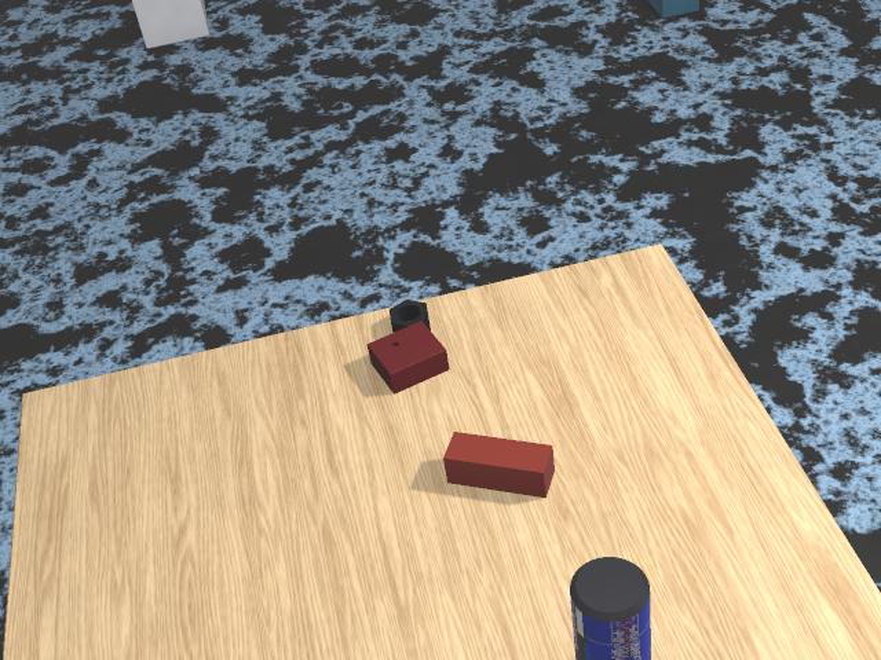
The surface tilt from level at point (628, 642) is 90°.
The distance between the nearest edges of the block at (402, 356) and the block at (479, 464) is 10.7 centimetres.
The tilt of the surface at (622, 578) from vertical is 90°.
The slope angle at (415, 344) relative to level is 0°.
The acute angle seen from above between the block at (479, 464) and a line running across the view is 18°.
